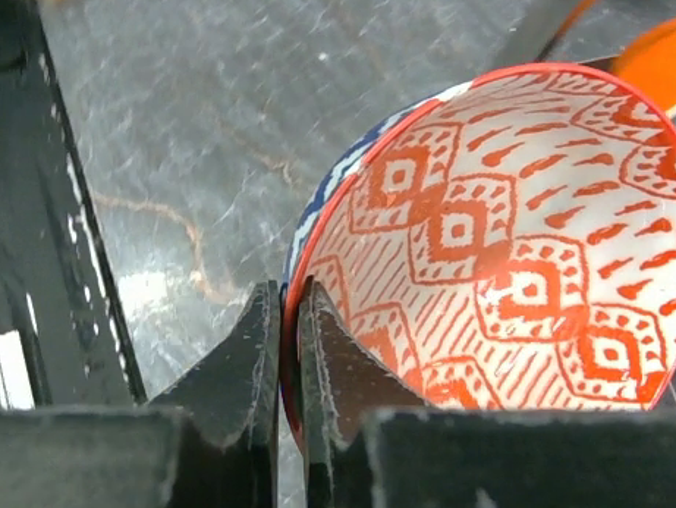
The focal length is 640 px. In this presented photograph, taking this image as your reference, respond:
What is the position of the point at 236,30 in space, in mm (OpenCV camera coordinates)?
(-65, -142, 394)

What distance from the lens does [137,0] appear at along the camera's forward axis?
15.32 inches

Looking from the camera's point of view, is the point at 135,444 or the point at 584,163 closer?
the point at 135,444

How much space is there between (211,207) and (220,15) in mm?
131

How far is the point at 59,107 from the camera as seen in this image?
1.192 ft

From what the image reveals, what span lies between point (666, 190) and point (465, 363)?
73mm

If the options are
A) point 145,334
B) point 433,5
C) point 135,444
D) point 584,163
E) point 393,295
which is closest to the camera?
point 135,444

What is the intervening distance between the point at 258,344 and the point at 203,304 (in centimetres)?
24.7

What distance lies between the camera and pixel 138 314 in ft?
1.099

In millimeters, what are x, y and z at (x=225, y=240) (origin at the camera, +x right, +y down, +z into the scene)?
(-64, -8, 354)

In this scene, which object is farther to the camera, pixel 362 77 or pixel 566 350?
pixel 362 77

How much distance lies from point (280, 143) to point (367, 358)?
11.51 inches

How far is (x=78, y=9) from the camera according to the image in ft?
1.251

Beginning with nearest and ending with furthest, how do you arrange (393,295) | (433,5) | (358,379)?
(358,379) < (393,295) < (433,5)

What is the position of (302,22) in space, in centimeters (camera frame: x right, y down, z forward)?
(-2.3, -14.9, 40.2)

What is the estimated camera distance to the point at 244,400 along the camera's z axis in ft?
0.264

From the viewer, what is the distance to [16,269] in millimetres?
329

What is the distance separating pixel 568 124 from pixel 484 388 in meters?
0.081

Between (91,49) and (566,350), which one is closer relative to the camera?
(566,350)

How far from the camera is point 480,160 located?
0.170 m

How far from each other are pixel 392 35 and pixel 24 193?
246 mm

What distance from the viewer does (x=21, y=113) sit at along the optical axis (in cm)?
35.4

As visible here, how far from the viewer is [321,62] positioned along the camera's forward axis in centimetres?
39.5
